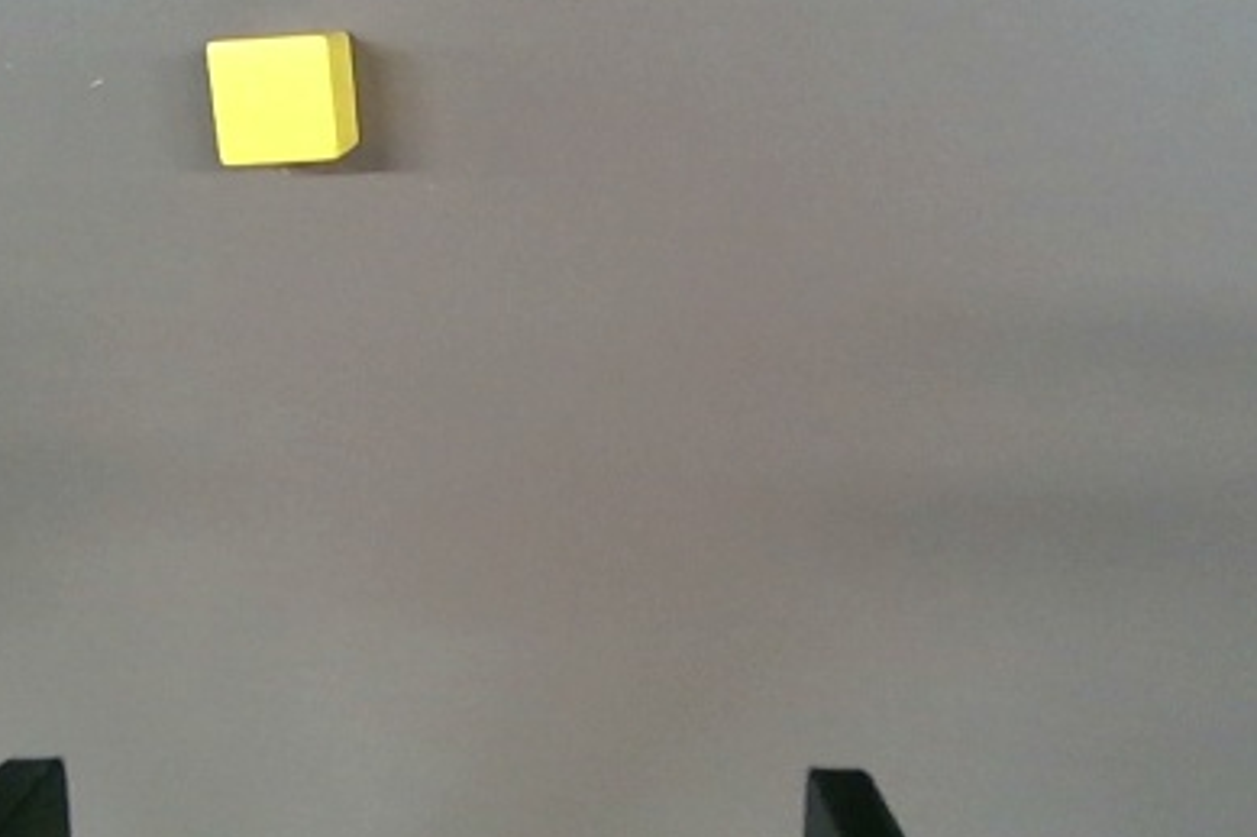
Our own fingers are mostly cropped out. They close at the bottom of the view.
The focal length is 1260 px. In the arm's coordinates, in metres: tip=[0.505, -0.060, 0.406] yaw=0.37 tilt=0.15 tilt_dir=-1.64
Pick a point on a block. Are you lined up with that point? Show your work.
Block: at (282, 95)
Going straight down, the gripper lands at: (556, 248)
Offset right in the image ≈ -0.109 m
Offset up in the image ≈ 0.071 m
Image right, in the arm's axes = (cos(yaw), sin(yaw)) = (cos(0.37), sin(0.37)) = (0.932, 0.362)
Image up, in the arm's axes = (-sin(yaw), cos(yaw)) = (-0.362, 0.932)
Move = offset right · image right + offset up · image up = -0.109 · (0.932, 0.362) + 0.071 · (-0.362, 0.932) = (-0.127, 0.027) m
Target = tip + move = (0.505, -0.060) + (-0.127, 0.027) = (0.378, -0.033) m
Length of the move = √((-0.127)² + 0.027²) = 0.130 m
Lined up (within 0.02 m)? 0.130 ≥ 0.02, so no
